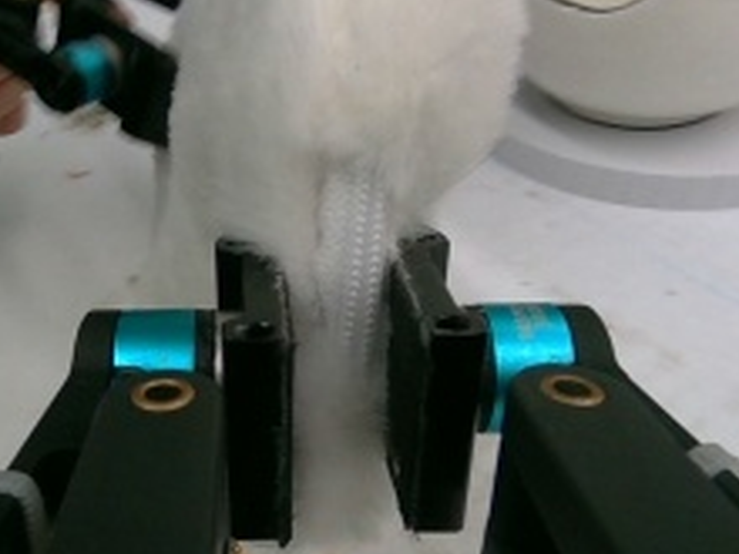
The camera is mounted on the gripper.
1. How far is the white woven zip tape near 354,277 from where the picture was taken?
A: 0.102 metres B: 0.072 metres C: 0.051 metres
A
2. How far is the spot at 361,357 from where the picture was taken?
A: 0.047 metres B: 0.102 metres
B
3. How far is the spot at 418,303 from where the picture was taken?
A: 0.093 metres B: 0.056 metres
A
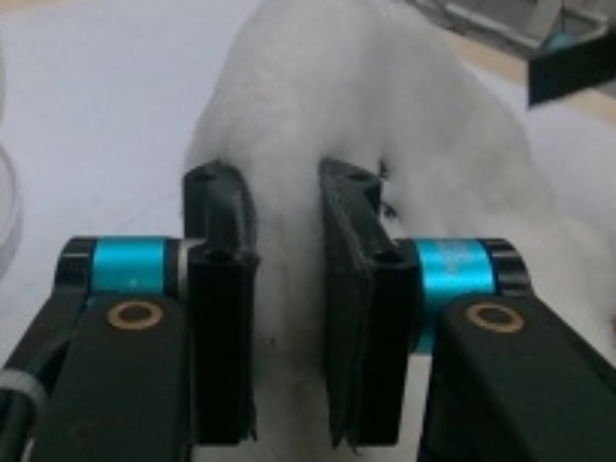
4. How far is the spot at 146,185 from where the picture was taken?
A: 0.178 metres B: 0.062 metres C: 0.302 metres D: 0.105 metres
C
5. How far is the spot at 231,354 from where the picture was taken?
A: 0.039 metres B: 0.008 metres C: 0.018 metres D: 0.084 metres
D
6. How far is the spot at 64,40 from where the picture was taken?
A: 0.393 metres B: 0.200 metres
A
